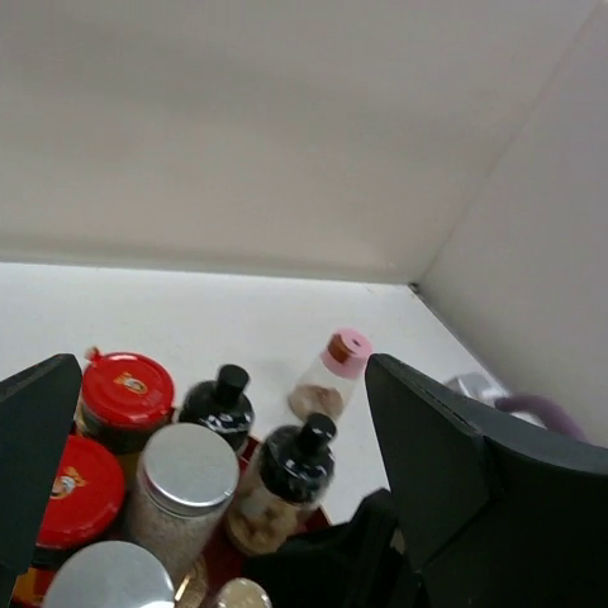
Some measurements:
Left or right: which way must the jaws travel to line up with the red-lidded jars seen at <126, 386>? left
The red-lidded jars seen at <126, 386>: still ahead of the fingertips after they advance 16 centimeters in the direction they face? no
